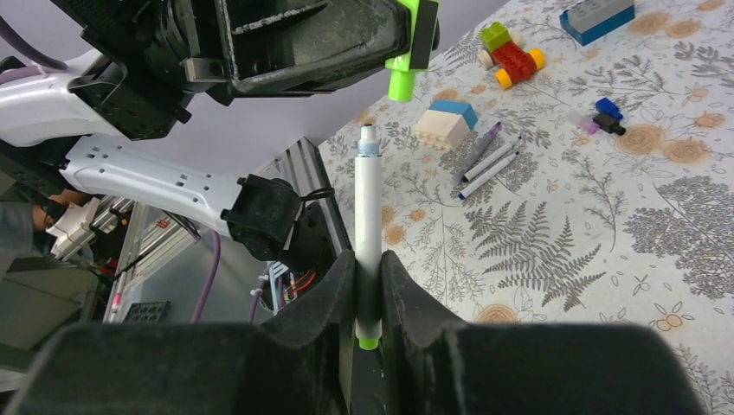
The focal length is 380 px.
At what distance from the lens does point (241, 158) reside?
0.757m

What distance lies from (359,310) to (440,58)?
2.017 ft

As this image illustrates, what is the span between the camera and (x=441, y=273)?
414 mm

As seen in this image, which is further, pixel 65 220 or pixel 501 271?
pixel 65 220

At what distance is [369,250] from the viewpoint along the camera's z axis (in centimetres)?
12.7

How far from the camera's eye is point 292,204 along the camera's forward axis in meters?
0.457

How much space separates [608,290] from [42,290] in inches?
132.03

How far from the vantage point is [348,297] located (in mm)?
100

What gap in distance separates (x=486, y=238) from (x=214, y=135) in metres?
0.545

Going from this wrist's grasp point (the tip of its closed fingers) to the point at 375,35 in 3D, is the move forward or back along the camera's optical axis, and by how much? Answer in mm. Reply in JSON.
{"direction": "back", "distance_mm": 23}

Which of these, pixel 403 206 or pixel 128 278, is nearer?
pixel 403 206

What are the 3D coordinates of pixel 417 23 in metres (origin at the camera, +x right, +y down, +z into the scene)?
(0.016, -0.062, 0.123)

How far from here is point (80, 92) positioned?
0.915 ft

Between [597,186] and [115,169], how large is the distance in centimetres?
51.7

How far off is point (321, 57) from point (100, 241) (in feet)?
4.504

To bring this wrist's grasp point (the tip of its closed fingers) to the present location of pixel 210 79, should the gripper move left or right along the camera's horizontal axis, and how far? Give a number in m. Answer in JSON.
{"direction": "left", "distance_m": 0.070}

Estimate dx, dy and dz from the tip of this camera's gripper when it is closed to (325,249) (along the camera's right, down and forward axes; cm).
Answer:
(-6.1, 3.4, 37.2)

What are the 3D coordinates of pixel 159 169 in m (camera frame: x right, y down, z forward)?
(-0.243, -0.048, 0.429)

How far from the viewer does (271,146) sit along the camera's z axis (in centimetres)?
75.7

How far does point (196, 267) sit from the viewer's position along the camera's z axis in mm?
710

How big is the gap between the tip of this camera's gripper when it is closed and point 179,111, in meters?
0.214

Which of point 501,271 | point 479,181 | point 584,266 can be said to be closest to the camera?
point 584,266

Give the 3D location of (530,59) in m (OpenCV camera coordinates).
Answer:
(0.207, -0.198, 0.483)

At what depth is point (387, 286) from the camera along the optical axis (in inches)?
4.18

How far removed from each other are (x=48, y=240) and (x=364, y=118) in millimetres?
1220

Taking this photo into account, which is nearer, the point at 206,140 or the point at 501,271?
the point at 501,271

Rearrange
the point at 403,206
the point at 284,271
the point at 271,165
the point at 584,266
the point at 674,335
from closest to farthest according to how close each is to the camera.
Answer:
the point at 674,335
the point at 584,266
the point at 403,206
the point at 284,271
the point at 271,165
